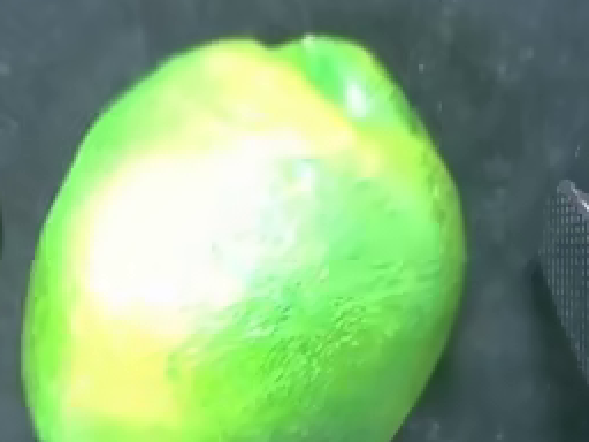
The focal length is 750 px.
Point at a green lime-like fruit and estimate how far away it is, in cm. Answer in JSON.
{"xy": [247, 277], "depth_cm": 8.5}
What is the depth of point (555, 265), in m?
0.126
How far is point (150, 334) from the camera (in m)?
0.088
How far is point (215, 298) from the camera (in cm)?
8.6
